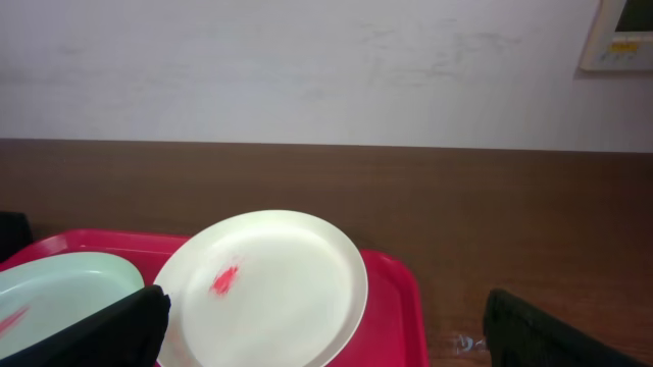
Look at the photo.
distance from fingertips to the plate at (263, 279):
233mm
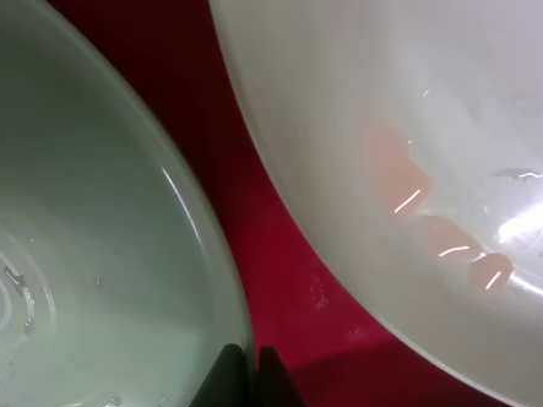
distance from fingertips to the plate at (56, 323):
64mm
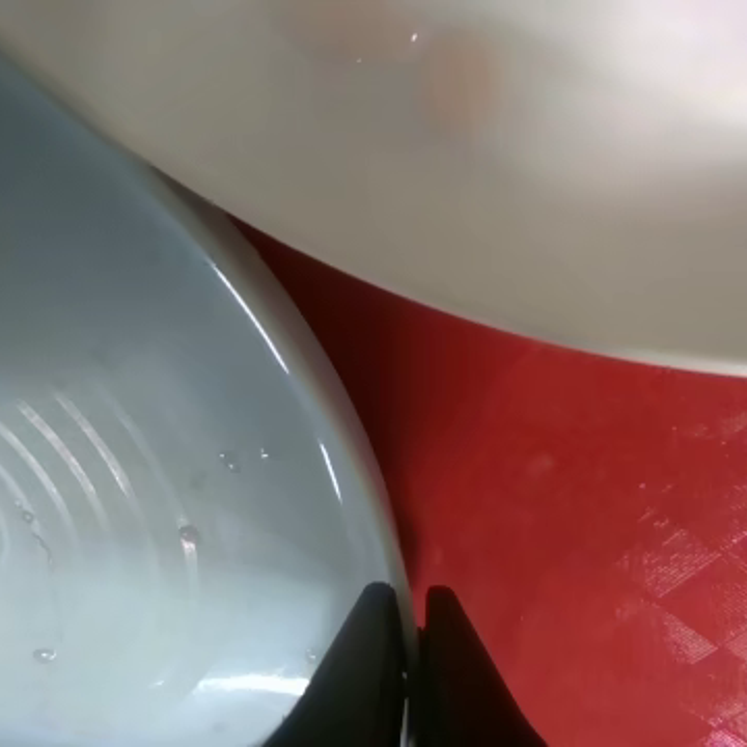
distance from fingertips to the plate at (32, 330):
70mm
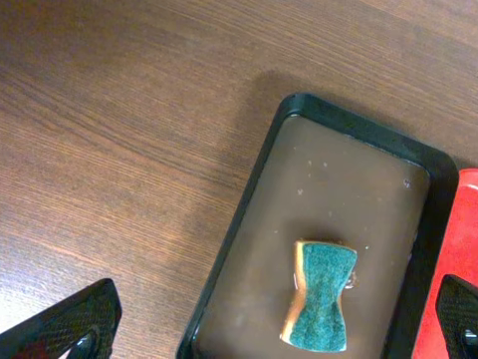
distance from fingertips to the sponge:
208mm
